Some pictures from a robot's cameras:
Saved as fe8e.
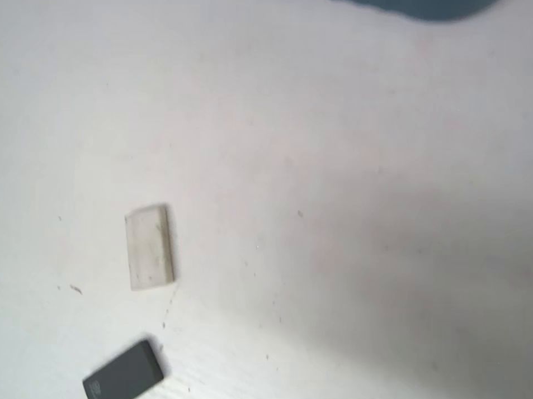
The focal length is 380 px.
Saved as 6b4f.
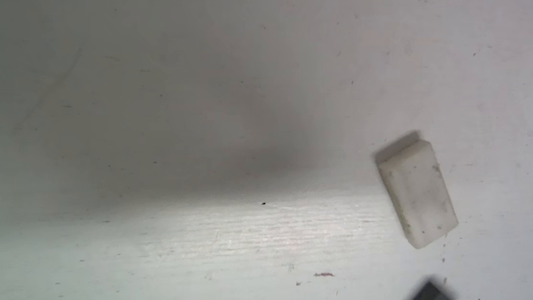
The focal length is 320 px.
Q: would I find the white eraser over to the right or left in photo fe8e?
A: left
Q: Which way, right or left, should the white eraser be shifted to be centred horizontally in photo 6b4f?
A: left
